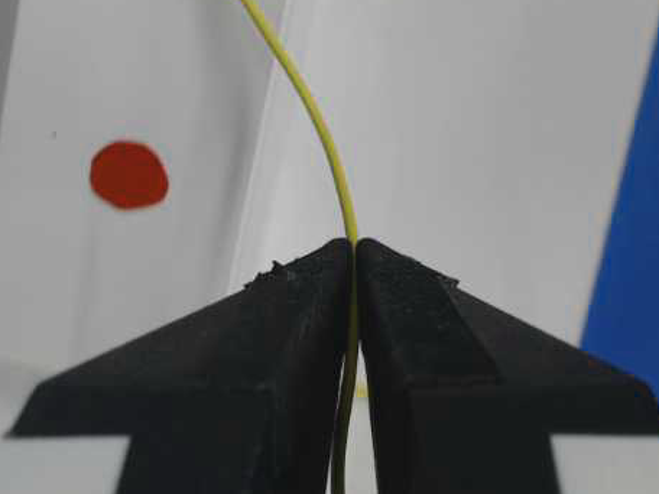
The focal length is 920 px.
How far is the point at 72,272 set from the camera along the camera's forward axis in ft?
0.656

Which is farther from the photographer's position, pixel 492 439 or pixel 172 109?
pixel 172 109

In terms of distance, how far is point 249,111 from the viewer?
19.4 centimetres

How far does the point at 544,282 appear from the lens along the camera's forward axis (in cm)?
22.4

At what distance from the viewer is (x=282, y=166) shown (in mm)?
216

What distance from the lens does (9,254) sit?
0.653 feet

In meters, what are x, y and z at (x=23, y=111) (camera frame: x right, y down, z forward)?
(-0.064, -0.028, 0.193)

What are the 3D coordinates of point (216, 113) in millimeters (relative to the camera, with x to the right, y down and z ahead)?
(-24, -28, 194)

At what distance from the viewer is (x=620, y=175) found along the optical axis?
0.221 meters

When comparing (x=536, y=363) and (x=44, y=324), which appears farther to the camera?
(x=44, y=324)

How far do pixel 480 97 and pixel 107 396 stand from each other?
15.7 cm

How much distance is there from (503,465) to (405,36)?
15.7cm

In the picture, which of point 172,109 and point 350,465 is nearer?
point 172,109

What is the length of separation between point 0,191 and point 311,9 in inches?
3.10

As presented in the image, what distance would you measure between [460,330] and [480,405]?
26mm

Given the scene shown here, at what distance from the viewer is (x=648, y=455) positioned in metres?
0.068

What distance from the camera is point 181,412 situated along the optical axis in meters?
0.072

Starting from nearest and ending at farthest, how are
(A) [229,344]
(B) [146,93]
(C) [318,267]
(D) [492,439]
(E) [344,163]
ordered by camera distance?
(D) [492,439]
(A) [229,344]
(C) [318,267]
(B) [146,93]
(E) [344,163]

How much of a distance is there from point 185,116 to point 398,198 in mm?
55

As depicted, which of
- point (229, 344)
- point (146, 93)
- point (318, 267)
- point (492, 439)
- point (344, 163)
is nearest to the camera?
point (492, 439)

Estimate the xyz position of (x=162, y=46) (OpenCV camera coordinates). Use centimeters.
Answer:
(-3.5, -4.2, 19.1)

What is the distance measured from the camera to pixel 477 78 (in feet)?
0.702

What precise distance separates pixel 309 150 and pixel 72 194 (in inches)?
2.16
